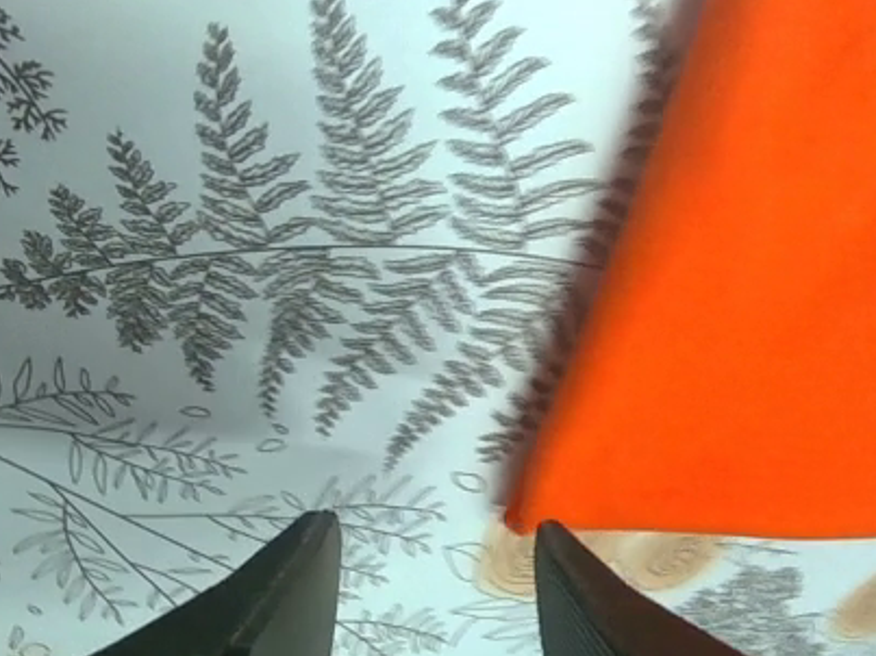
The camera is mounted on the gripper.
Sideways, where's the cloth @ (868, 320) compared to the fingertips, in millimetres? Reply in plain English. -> The arm's lateral step to align the jaws with the cloth @ (868, 320) is 92 millimetres to the right.
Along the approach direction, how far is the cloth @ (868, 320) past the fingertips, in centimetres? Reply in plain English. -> The remaining forward travel before the fingers are even with the cloth @ (868, 320) is 5.1 centimetres.
